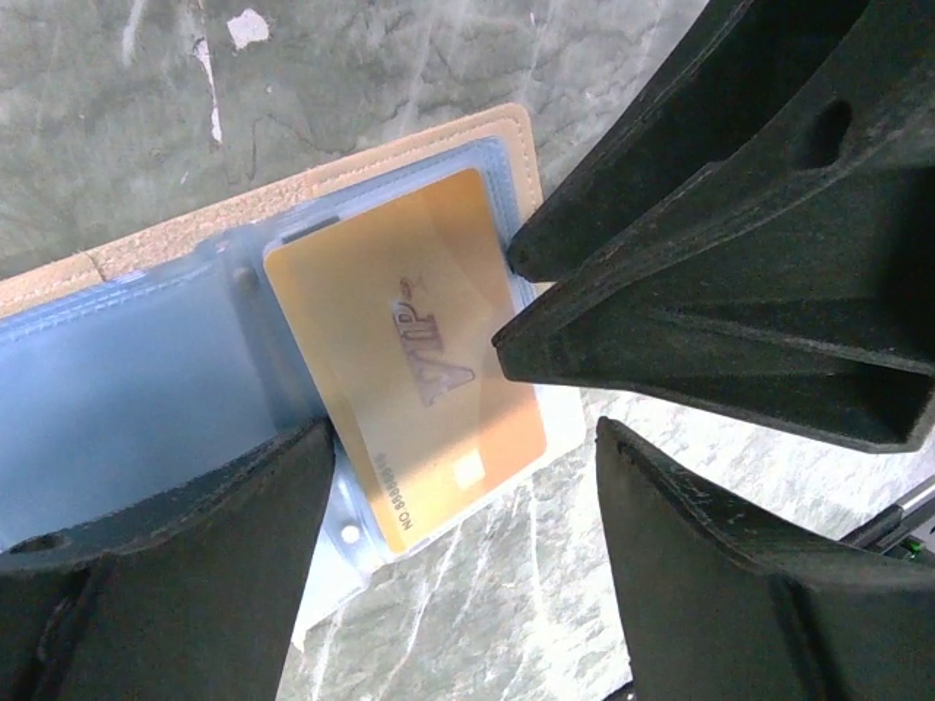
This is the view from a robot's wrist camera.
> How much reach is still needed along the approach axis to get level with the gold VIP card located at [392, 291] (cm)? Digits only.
2.0
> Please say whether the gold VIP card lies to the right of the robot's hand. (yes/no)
no
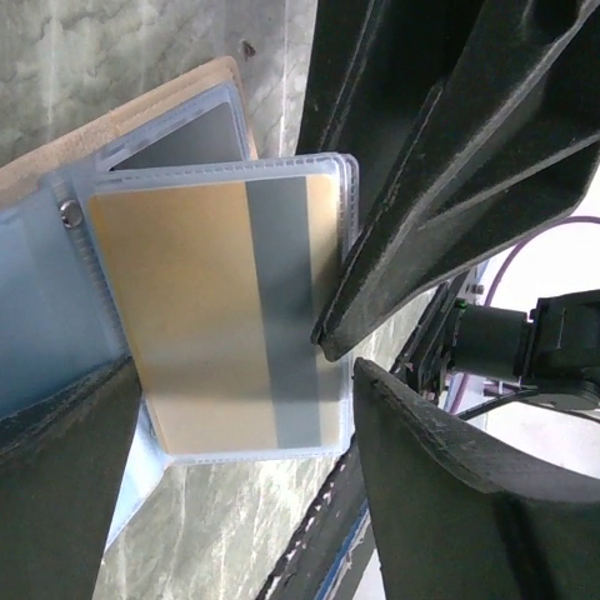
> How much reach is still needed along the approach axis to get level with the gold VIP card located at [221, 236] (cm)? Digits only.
0.7
